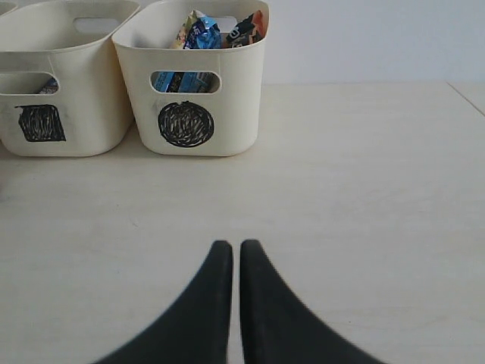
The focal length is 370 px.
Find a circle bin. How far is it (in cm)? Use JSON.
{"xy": [223, 127], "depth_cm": 44.7}
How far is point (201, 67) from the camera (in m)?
0.39
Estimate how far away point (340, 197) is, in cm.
41.4
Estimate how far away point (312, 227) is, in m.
0.38
